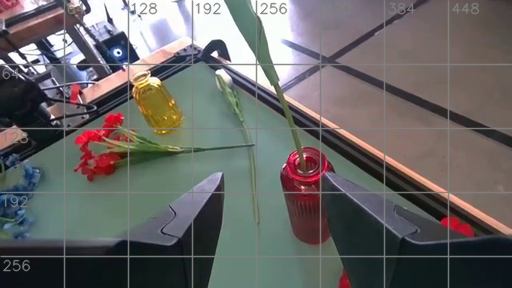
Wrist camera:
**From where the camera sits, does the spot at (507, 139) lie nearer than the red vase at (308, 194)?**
nope

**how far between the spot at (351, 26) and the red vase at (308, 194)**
2.39 meters

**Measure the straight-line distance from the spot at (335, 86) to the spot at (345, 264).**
1.79 meters

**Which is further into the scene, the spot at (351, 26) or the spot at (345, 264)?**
the spot at (351, 26)

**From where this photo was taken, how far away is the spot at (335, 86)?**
1.75 meters

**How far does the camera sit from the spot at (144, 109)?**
0.46 meters

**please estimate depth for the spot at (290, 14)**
2.61 meters

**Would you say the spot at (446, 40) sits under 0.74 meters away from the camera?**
nope

